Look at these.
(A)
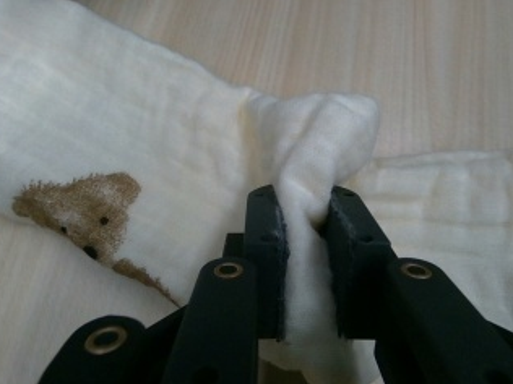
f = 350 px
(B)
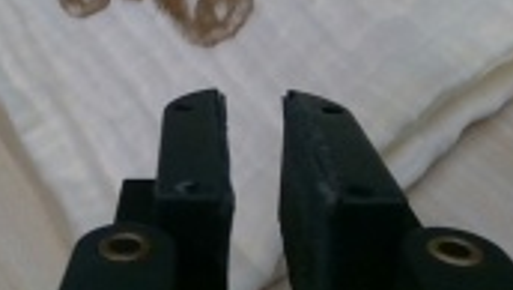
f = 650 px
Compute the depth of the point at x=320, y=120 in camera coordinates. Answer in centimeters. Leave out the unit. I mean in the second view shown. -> 9.5
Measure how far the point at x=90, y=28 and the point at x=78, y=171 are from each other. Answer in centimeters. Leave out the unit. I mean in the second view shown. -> 4.8
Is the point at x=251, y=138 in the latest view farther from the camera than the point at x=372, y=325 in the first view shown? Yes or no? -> yes
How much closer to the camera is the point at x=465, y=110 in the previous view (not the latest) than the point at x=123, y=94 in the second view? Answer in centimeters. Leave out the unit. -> 3.2
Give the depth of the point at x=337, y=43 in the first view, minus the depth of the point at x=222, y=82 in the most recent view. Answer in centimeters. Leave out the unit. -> -2.5
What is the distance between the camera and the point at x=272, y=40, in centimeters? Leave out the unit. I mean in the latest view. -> 18.4
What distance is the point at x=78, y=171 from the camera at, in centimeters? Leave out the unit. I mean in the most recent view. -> 16.5
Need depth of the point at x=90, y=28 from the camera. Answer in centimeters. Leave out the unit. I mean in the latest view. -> 18.8
